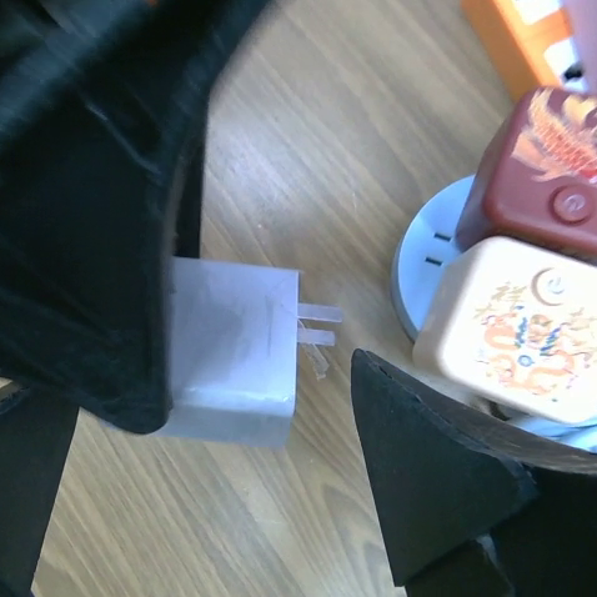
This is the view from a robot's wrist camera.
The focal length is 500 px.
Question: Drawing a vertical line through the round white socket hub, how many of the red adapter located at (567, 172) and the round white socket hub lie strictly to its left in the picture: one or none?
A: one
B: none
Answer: B

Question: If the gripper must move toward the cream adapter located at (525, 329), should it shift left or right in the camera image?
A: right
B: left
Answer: A

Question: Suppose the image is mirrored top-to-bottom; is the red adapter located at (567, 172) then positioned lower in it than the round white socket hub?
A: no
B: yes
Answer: B

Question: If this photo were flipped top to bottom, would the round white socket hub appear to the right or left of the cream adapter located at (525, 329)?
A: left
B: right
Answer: A

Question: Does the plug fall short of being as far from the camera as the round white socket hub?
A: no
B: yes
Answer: B

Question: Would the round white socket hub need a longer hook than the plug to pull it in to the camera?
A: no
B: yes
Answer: B

